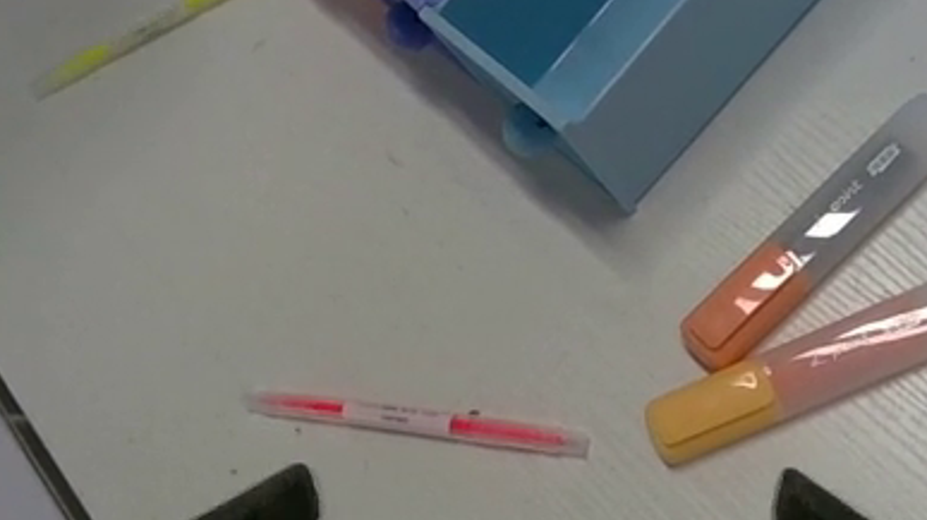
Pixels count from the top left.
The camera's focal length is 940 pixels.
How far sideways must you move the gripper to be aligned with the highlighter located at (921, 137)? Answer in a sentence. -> Centering the tool tip on the highlighter located at (921, 137) calls for a sideways translation of 119 mm to the right.
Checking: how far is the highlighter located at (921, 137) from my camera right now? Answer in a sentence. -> The distance from the camera to the highlighter located at (921, 137) comes out to 315 mm.
